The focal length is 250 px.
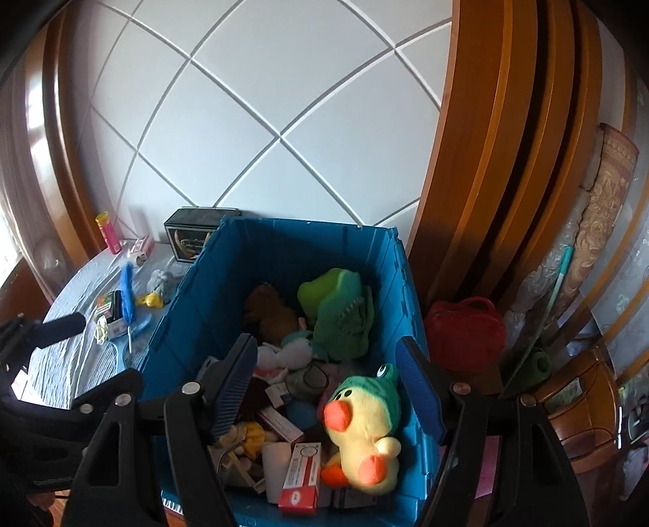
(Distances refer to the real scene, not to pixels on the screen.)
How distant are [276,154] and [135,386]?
2.321ft

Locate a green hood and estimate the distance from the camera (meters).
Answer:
(384, 397), 0.278 meters

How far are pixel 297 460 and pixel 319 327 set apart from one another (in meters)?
0.29

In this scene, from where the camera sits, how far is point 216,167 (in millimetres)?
710

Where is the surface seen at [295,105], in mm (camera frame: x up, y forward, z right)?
(462, 563, -77)

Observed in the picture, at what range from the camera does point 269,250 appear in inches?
23.53

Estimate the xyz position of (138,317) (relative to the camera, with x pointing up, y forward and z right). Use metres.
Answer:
(-0.138, 0.631, -0.594)

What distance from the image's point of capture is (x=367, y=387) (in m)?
0.30

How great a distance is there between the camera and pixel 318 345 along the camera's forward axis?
525 millimetres

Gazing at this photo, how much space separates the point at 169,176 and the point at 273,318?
66.0cm

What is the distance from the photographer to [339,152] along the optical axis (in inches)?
25.47

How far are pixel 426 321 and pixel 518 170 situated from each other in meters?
0.52

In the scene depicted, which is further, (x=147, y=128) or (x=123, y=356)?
(x=147, y=128)

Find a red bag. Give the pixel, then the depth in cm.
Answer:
(467,328), 64.3 cm

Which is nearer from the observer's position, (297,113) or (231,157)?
(297,113)

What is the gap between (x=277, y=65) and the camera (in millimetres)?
483

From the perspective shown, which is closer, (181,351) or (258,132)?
(181,351)

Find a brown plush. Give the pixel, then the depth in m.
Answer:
(268, 312), 0.602 m

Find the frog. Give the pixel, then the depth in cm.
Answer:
(337, 312), 54.7 cm

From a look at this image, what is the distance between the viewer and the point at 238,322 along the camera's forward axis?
0.59 m

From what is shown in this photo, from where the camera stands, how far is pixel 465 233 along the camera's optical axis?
0.60m
